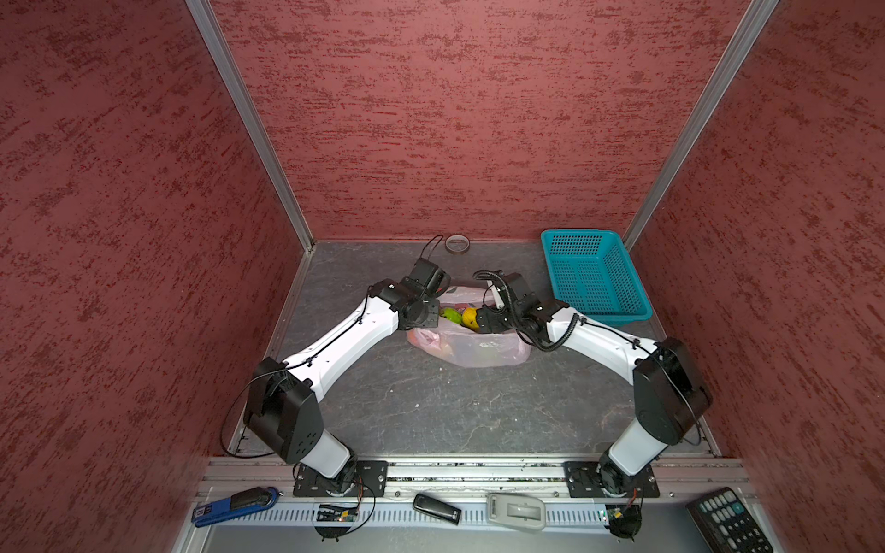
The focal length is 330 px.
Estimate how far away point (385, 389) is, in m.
0.89
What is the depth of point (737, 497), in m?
0.73
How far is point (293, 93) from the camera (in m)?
0.86
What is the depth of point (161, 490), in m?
0.64
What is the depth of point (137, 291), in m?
0.59
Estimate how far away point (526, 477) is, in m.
0.77
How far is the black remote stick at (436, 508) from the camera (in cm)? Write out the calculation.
Physical span ≈ 11.0 cm
Opposite edges: (412, 498), (460, 517)
Apparent span = sqrt((460 - 412)^2 + (517 - 498)^2) = 52 px
Depth = focal length * physical span / apparent span = 330 * 11.0 / 52 = 69.8 cm
